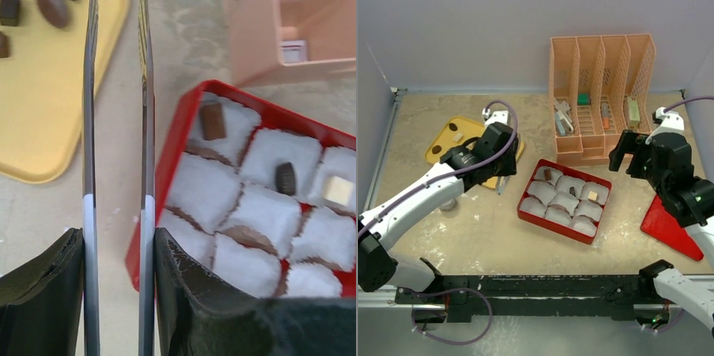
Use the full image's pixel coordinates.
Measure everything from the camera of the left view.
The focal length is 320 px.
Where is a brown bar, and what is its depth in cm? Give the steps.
Location: (212, 121)
Endpoints: (209, 105), (215, 138)
Size in pixels = sqrt((215 - 209)**2 + (138 - 105)**2) = 34 px
Physical size ~ 3.4 cm
Depth = focal length * physical size / size in pixels = 320 * 3.4 / 34 = 32.0 cm
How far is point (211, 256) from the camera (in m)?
0.33
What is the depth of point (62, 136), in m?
0.31
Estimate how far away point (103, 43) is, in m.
0.31
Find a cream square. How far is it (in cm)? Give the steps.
Location: (340, 190)
Endpoints: (333, 201), (343, 178)
Size in pixels = sqrt((343 - 333)**2 + (201 - 178)**2) = 25 px
Physical size ~ 2.7 cm
Depth = focal length * physical size / size in pixels = 320 * 2.7 / 25 = 34.6 cm
